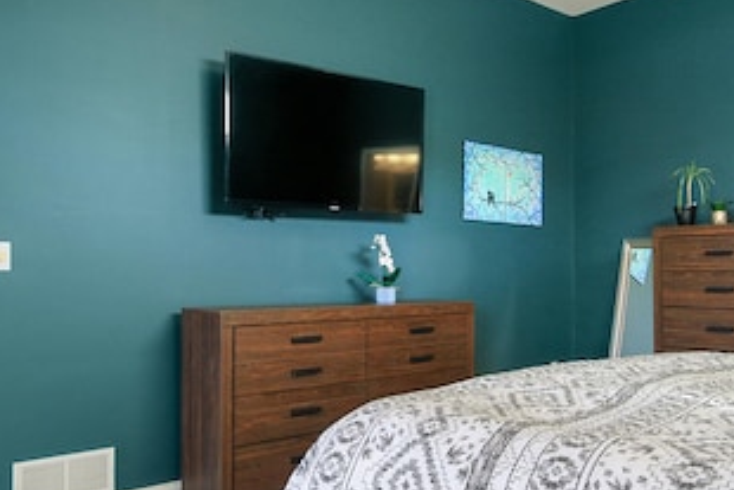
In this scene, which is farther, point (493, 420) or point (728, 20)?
point (728, 20)

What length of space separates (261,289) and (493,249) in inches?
66.9

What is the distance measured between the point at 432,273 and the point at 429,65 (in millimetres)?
1270

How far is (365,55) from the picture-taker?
3751 mm

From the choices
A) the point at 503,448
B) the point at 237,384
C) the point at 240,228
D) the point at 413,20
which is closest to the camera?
the point at 503,448

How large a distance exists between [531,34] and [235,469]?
3.51 meters

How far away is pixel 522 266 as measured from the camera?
4465 mm

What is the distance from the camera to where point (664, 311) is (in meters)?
3.83

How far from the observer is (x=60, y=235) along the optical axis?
2757 millimetres

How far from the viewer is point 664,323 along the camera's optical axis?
3820 millimetres

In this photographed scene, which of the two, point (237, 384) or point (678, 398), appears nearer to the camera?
point (678, 398)

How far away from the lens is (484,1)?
14.3 ft

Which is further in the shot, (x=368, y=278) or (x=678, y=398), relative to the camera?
(x=368, y=278)

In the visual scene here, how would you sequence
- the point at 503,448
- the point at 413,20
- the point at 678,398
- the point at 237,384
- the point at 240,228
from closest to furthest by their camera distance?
the point at 503,448
the point at 678,398
the point at 237,384
the point at 240,228
the point at 413,20

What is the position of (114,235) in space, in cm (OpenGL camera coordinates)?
(-107, 4, -289)

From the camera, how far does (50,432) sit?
106 inches

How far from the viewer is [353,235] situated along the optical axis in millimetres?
3655

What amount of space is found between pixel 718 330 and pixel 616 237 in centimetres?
111

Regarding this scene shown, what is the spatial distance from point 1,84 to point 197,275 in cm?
109

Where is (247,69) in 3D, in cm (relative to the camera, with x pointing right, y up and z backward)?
(-54, 80, -309)

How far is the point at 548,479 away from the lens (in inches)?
42.9

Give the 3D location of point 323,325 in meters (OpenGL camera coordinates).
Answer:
(-0.19, -0.36, -2.96)

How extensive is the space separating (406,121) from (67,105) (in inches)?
67.6
